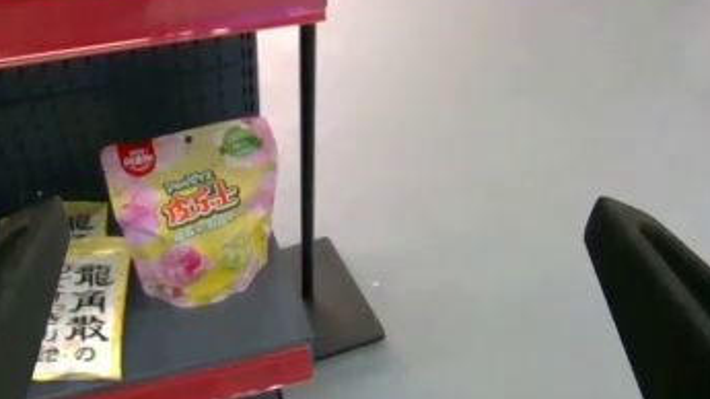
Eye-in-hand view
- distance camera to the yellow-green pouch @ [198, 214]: 0.7 meters
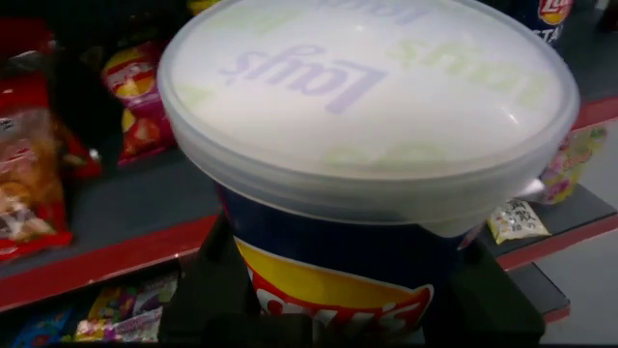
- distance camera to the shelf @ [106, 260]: 0.4 meters
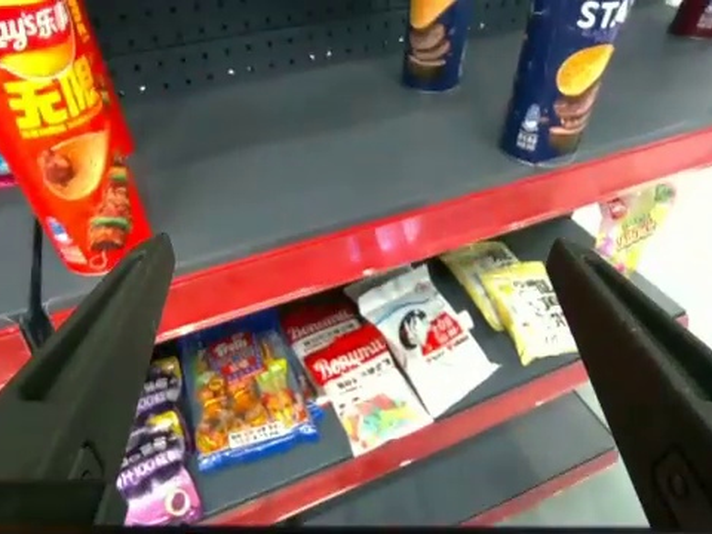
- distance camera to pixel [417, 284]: 0.8 meters
